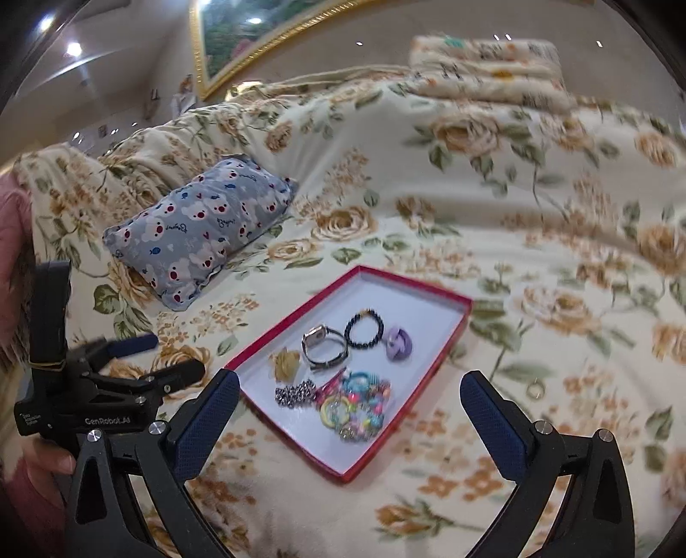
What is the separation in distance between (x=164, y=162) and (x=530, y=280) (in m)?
1.019

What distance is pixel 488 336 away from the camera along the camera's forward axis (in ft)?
1.051

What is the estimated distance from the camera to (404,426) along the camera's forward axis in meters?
0.237

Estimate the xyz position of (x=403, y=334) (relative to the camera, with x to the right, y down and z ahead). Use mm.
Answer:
(73, 52, 338)

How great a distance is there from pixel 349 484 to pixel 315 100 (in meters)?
0.961

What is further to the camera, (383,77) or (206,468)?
(383,77)

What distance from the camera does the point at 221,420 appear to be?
89mm

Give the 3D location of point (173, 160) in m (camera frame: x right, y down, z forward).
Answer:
(-0.566, -0.435, 0.639)

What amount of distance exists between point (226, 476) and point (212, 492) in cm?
2.5

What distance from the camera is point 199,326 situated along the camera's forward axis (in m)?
0.473

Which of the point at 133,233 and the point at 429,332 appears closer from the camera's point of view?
the point at 429,332

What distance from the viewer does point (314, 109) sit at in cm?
67.5

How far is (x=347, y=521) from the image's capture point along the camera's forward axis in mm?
154

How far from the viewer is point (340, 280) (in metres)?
0.439

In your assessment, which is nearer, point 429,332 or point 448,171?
point 429,332

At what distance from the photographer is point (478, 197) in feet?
1.702

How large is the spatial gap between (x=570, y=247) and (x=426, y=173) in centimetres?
37.9

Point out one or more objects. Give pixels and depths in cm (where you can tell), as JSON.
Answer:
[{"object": "yellow flower clip", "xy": [286, 364], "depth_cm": 30.7}, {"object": "silver chain", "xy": [296, 394]}, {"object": "gold ring", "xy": [535, 389]}, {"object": "purple bow", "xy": [399, 342], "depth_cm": 31.8}, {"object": "black bead bracelet", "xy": [365, 329]}, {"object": "watch", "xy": [322, 347], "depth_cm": 35.3}]
